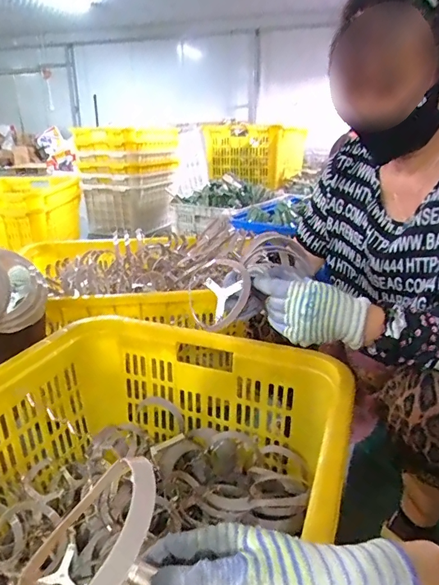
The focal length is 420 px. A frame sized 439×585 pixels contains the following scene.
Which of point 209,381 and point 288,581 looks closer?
point 288,581

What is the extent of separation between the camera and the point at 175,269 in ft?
4.340

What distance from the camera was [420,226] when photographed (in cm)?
68.4

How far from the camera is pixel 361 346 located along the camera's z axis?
58.1cm

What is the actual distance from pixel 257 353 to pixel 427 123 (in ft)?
1.565

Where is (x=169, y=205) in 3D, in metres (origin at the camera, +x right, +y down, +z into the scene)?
(-0.299, -0.525, 2.542)

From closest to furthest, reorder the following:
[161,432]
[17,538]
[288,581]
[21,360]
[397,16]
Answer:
[288,581] < [397,16] < [17,538] < [21,360] < [161,432]

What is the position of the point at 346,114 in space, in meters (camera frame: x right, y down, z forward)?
(0.222, -0.312, 0.739)

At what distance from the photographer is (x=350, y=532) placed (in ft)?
3.251

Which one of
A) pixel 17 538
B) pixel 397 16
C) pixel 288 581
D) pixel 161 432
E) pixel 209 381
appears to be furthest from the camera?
pixel 161 432

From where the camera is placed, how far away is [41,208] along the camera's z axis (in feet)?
7.834

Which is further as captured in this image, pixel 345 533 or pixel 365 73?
pixel 345 533

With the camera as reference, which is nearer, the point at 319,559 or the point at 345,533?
the point at 319,559

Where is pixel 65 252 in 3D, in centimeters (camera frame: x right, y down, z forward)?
(-56.4, -14.7, 154.6)

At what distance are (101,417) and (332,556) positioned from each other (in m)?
0.831

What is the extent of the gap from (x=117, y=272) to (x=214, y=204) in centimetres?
108.8

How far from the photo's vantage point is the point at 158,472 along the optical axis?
0.866 metres

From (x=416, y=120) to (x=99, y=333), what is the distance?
714 mm

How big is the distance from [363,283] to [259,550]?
674 mm

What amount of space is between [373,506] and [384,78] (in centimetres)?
93.6

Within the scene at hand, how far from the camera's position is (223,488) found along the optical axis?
0.888m

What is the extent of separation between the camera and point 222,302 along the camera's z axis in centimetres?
67.5

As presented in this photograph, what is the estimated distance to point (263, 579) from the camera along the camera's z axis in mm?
234
